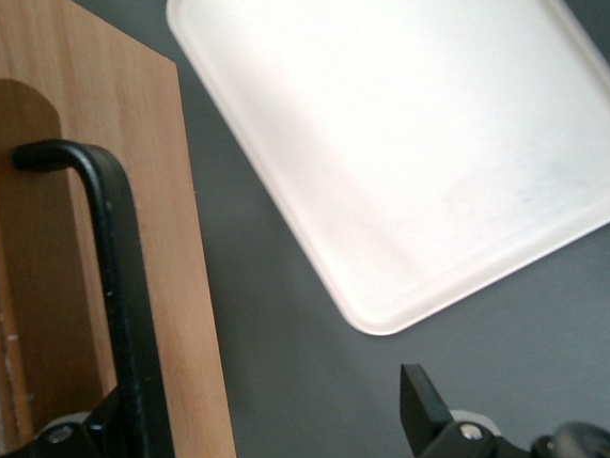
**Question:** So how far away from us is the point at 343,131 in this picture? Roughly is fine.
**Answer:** roughly 0.37 m

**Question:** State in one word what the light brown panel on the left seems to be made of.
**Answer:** Wood

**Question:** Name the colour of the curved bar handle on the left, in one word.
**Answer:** Black

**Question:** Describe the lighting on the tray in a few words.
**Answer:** Bright, nearly washed out

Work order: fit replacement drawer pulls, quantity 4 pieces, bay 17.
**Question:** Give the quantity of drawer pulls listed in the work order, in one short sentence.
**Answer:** The work order lists 4 pieces.

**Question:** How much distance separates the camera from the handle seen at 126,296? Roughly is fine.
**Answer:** roughly 0.12 m

